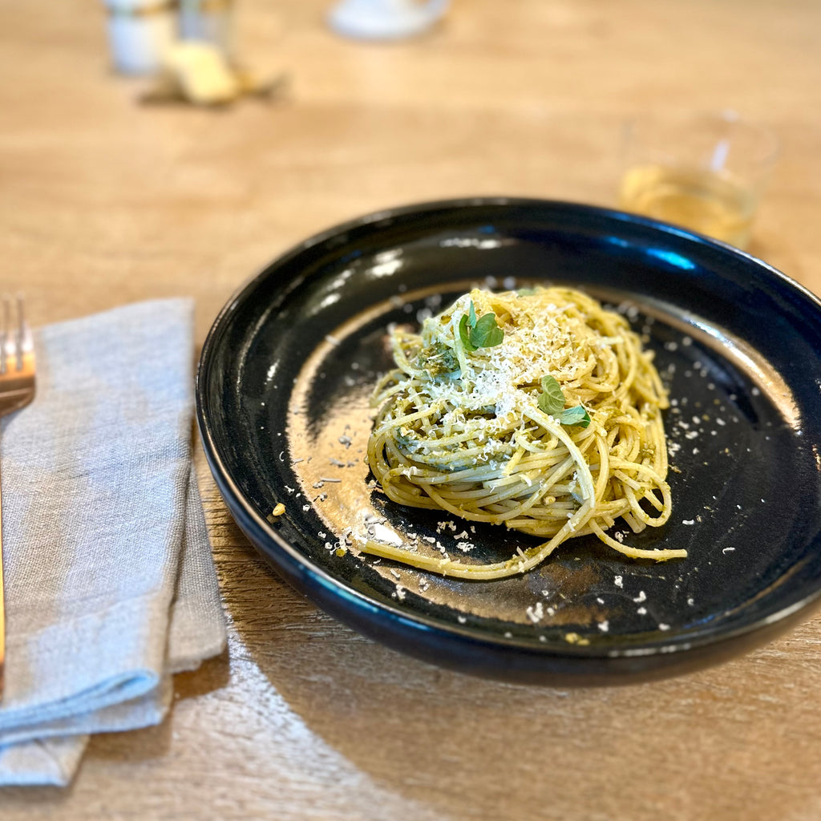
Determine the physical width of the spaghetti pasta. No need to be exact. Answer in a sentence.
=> From the image, the width of the spaghetti pasta is estimated at 11 cm.
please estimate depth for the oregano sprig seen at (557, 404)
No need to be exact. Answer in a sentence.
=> Along the camera's viewing axis, the oregano sprig seen at (557, 404) is 44 cm out.
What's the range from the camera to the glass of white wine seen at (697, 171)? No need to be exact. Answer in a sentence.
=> The distance from the camera to the glass of white wine seen at (697, 171) is 66 cm.
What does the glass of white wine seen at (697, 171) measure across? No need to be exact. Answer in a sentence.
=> The glass of white wine seen at (697, 171) is roughly 8 cm across.
